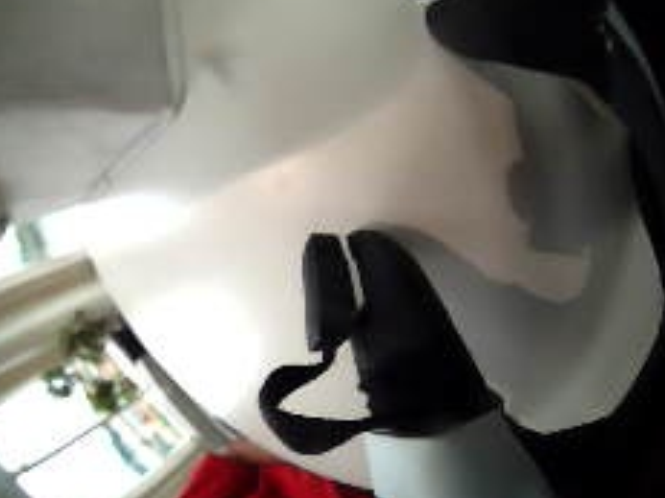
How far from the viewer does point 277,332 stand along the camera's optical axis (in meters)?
0.079

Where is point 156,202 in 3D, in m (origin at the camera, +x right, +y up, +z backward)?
(-0.072, 0.017, -0.071)

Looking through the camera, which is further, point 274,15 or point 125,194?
point 125,194

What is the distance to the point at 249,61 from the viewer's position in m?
0.044

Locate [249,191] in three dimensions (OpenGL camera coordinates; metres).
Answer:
(-0.024, 0.017, -0.060)

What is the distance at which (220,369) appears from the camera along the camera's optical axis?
106 mm

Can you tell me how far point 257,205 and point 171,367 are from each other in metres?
0.167

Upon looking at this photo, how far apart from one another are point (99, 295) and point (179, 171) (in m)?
1.884

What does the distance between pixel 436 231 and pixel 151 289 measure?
135mm

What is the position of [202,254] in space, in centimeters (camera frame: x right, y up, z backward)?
(-4.8, -0.4, -7.6)

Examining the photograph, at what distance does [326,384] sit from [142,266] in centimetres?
10.9

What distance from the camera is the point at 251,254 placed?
0.069 meters

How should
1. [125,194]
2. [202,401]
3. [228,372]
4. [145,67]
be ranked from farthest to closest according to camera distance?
[202,401], [228,372], [125,194], [145,67]

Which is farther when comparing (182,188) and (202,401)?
(202,401)

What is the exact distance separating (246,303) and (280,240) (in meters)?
0.032

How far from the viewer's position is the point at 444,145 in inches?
1.81

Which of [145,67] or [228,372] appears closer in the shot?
[145,67]

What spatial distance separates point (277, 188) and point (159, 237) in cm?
6.6

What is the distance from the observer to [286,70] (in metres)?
0.044

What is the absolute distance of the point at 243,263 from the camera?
71 mm

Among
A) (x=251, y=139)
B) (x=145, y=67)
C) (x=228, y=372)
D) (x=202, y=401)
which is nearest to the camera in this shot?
(x=145, y=67)

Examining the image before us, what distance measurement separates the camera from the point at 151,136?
0.187 ft

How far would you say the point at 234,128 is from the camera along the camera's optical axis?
5.3cm
